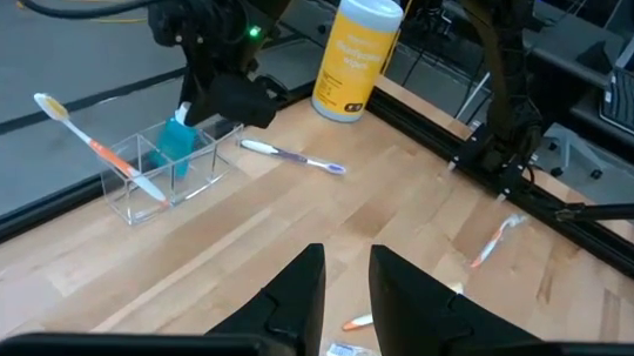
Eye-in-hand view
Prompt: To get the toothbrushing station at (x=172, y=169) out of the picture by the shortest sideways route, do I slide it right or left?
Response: Left.

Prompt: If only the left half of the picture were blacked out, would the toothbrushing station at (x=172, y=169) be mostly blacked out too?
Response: Yes.

